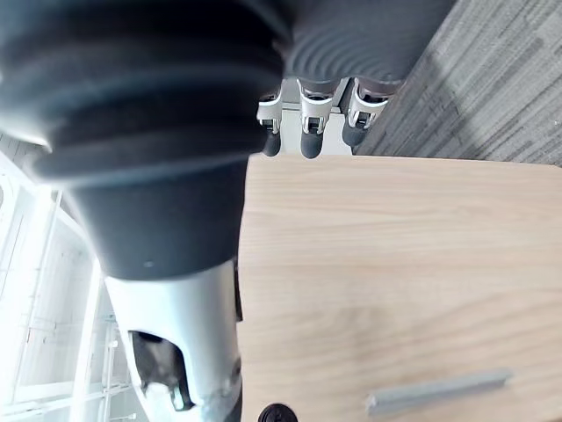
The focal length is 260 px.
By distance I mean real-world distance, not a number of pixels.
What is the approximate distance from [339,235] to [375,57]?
38.6 cm

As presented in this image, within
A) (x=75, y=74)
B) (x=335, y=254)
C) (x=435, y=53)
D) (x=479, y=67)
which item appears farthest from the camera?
(x=435, y=53)

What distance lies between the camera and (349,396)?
1.121 feet

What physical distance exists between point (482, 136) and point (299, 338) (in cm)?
85.0

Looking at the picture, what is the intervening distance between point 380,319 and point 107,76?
428 mm

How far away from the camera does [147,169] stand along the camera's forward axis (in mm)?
48

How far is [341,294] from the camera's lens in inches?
15.69

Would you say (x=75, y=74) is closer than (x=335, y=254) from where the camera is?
Yes

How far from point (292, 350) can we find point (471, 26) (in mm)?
1061

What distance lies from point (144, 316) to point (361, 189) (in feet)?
1.59

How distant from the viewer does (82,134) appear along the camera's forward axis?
0.156 ft

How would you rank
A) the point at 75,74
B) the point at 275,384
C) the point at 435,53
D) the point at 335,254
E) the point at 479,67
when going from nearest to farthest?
1. the point at 75,74
2. the point at 275,384
3. the point at 335,254
4. the point at 479,67
5. the point at 435,53

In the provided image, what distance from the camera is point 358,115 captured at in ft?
0.53

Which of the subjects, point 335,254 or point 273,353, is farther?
point 335,254

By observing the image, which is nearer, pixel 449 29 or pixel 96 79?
pixel 96 79

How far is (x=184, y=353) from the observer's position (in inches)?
2.41

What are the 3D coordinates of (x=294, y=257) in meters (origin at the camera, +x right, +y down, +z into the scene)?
(0.035, 0.055, 0.413)

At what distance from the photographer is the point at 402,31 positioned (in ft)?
0.21

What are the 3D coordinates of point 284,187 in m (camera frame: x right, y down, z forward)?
(0.021, -0.061, 0.469)

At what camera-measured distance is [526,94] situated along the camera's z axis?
2.184 feet

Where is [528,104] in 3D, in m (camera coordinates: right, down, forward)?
(0.659, -0.303, 0.663)

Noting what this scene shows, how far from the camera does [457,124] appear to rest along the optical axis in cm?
87.6

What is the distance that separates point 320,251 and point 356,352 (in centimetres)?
15.0
